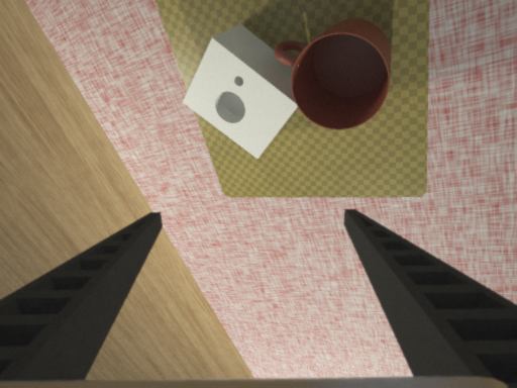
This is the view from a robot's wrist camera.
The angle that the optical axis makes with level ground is 49°.
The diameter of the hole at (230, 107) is 39 millimetres.
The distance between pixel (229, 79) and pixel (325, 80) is 122 millimetres.
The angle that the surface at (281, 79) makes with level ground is 90°.
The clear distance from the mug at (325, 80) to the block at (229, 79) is 4 millimetres.
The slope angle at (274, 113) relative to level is 0°.
